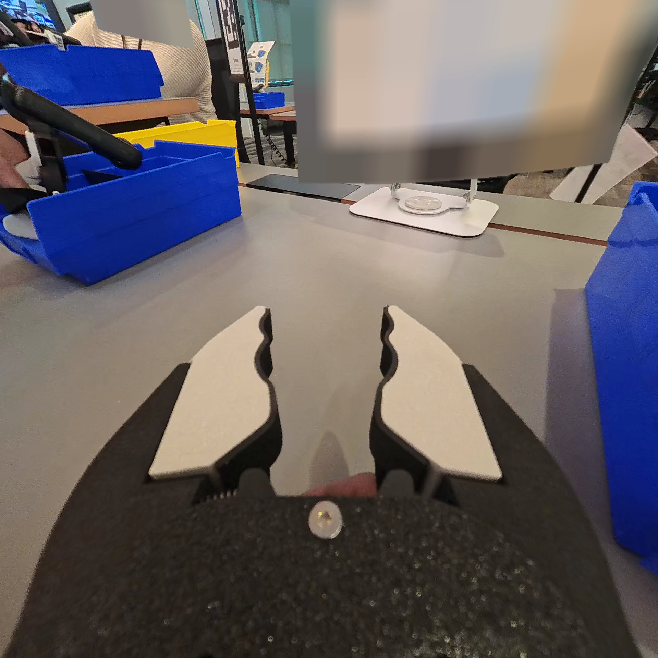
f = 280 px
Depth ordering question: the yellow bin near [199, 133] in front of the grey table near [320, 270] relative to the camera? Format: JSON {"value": false}
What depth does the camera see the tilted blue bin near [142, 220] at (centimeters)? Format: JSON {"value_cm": 35.9}
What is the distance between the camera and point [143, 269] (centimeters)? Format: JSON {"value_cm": 36.8}
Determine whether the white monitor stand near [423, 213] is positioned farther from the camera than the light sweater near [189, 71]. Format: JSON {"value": false}
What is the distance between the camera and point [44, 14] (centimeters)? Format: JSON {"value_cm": 253.5}
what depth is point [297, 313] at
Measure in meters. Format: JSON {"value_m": 0.290}
